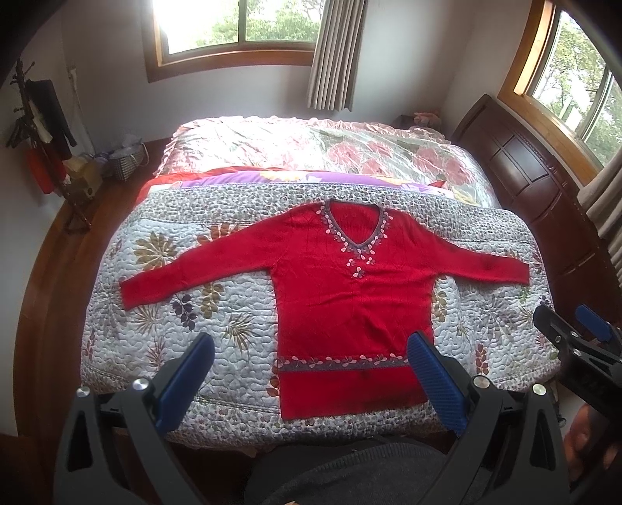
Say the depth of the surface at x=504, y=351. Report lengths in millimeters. The surface at x=504, y=351 appears at a camera distance of 532 mm.
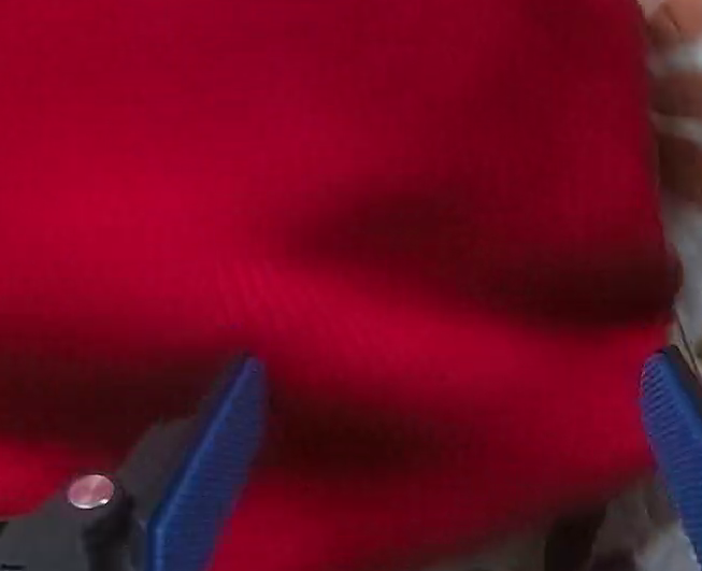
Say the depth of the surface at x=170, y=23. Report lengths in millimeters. The surface at x=170, y=23 appears at a camera distance of 141 mm.
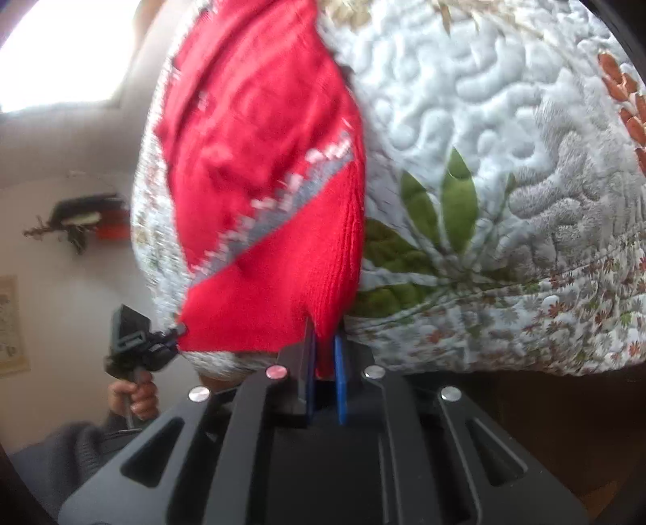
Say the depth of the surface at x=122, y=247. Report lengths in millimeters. The surface at x=122, y=247 appears at a camera distance of 1885 mm.
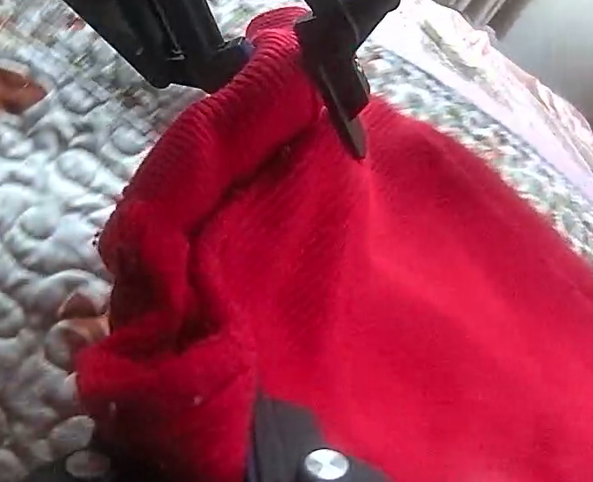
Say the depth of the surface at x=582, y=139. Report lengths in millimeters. The surface at x=582, y=139 appears at a camera distance of 1151 mm.
